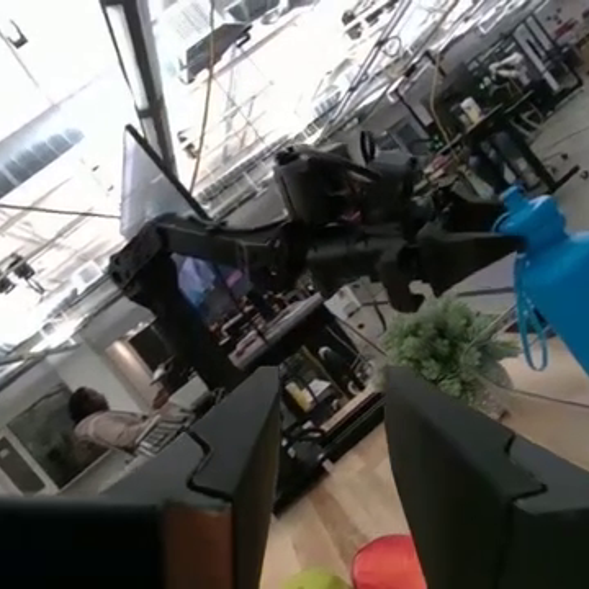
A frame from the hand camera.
Operator: How far ahead of the fingertips is the blue plastic bottle, measured along the gripper's pointing direction? Answer in centimetres.
Robot: 29.7 centimetres more.
Operator: is the blue plastic bottle on the gripper's right side
Answer yes or no.
Robot: yes
